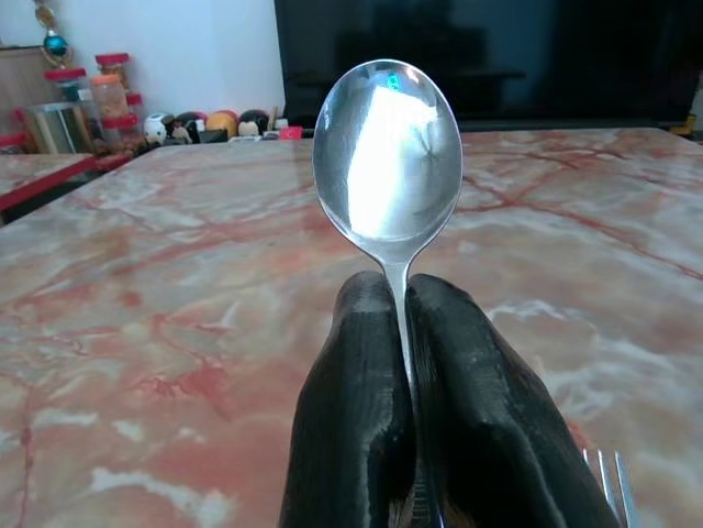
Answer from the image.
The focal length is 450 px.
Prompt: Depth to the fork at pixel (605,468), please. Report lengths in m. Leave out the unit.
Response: 0.189

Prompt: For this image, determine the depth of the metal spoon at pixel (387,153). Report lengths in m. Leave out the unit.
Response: 0.117

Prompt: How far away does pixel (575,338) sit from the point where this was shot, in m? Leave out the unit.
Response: 0.264

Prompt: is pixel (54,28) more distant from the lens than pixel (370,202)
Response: Yep.

